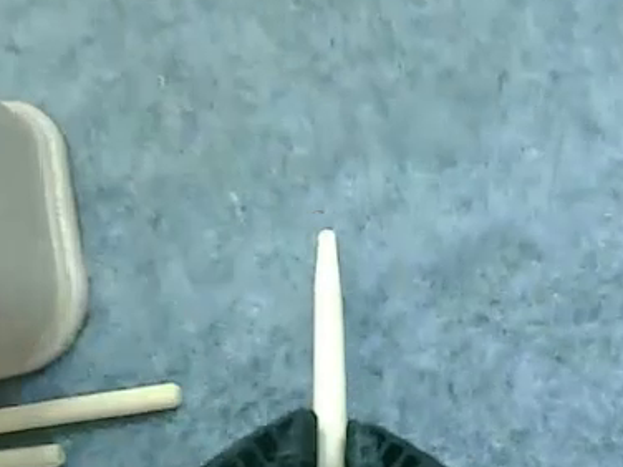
Report the depth value at pixel column 234, row 424. 6.7 in
Judging from the image, how far is pixel column 60, row 375 from pixel column 519, row 388? 4.3 in
how far is it pixel column 348, row 255 to pixel column 595, row 290 2.2 in
Depth of pixel column 60, row 375 from the viewer? 7.3 in
Report the depth value at pixel column 595, row 290. 6.3 in
Length of the straight line joining pixel column 456, row 156 and pixel column 466, row 126? 0.3 in
Find the distance between pixel column 519, row 388 and the camera. 6.2 in
